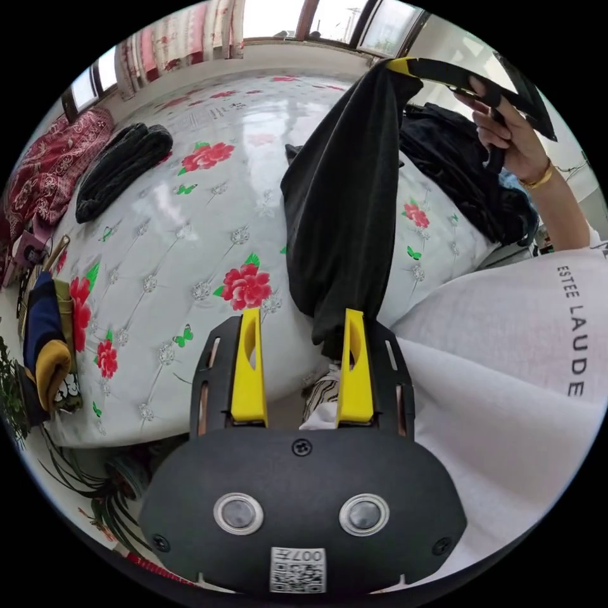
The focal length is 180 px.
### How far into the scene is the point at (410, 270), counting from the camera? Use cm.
Approximately 34.1 centimeters.

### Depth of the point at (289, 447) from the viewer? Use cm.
Approximately 4.6 centimeters.

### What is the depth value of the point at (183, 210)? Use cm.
Approximately 30.5 centimeters.

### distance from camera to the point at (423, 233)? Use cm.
Approximately 37.4 centimeters.

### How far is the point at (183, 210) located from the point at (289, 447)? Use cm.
Approximately 45.5 centimeters.

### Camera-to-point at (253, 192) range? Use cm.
Approximately 33.2 centimeters.

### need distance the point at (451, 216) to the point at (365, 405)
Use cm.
Approximately 67.9 centimeters.

